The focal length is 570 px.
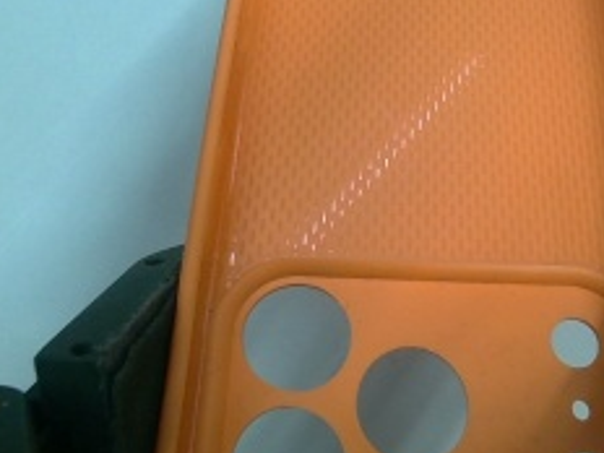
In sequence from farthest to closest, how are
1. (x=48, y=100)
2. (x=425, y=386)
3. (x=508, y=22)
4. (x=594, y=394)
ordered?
(x=48, y=100) > (x=425, y=386) > (x=508, y=22) > (x=594, y=394)

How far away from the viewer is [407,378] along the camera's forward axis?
0.16 meters

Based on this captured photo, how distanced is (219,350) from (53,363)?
0.86 inches

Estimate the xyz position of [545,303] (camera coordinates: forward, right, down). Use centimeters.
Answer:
(7.5, 3.4, 1.1)

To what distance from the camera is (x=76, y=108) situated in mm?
190

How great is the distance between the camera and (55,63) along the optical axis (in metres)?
0.20

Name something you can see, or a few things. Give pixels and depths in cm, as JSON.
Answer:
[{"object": "orange case", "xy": [438, 188], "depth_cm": 8.4}]

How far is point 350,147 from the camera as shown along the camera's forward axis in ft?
0.29

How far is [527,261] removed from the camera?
7.8cm

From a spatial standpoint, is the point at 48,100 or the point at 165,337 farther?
the point at 48,100

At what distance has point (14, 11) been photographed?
203mm

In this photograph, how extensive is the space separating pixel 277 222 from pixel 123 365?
0.03 m

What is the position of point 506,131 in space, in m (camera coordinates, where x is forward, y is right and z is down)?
(0.086, 0.033, -0.015)

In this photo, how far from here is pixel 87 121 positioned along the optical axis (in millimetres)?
189

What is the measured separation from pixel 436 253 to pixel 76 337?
0.05 m

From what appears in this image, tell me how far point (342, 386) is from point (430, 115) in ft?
0.15

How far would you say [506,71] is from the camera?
90 millimetres

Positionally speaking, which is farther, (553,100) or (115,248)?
(115,248)
